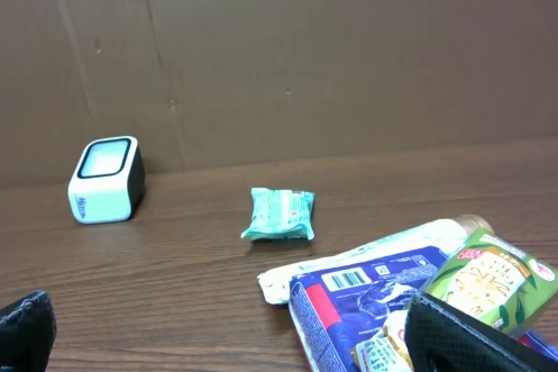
Forward gap along the gripper's axis between gripper tips and the teal packet? In inches, please.

11.7

Lateral shift needed to align the end effector with the green pack at (495, 280)? In inches, please. Use signs: + is right.

5.8

For the blue pack at (378, 304), what's the left/right correction for the gripper? In inches, please. Positive means right.

4.0

So is the barcode left of the fingers, or right of them?

right

Is the teal packet located at the right of the gripper, in this picture?

Yep

